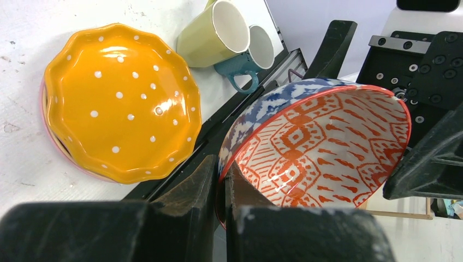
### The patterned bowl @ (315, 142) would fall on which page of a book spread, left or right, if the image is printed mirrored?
left

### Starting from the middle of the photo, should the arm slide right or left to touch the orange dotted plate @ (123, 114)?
left

